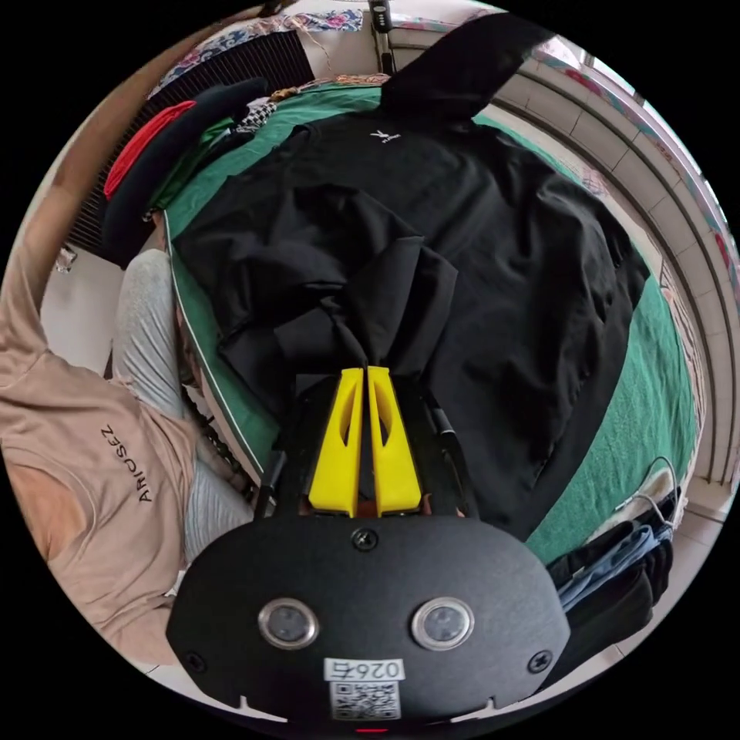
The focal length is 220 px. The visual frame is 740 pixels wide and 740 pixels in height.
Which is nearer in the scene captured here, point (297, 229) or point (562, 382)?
point (562, 382)

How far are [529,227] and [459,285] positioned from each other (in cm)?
17.2

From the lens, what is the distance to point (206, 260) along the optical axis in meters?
0.29

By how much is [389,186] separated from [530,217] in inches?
9.25

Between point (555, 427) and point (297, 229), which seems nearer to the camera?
point (555, 427)

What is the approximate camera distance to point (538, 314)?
22.6 centimetres

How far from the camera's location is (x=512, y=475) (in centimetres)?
21.0

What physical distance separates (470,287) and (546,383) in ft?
0.51

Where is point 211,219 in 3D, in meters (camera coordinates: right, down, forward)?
(-0.328, -0.315, 0.296)

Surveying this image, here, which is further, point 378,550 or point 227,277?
point 227,277

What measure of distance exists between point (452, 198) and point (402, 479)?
392 mm

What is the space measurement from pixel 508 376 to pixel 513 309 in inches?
3.51

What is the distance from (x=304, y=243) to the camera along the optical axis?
280 mm

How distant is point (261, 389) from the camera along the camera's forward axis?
0.27 meters

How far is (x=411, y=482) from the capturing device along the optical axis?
0.06 m

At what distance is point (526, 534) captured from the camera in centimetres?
19.6

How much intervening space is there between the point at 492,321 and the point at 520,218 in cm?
20.1

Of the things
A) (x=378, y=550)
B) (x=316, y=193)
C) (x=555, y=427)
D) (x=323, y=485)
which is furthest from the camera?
(x=316, y=193)

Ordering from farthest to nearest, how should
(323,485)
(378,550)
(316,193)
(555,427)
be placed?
(316,193) → (555,427) → (323,485) → (378,550)

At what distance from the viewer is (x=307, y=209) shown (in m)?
0.29

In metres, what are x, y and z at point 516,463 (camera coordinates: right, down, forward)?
(0.171, 0.105, 0.212)

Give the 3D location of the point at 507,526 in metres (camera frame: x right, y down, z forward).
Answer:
(0.167, 0.187, 0.199)

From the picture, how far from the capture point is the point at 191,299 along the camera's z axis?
12.12 inches
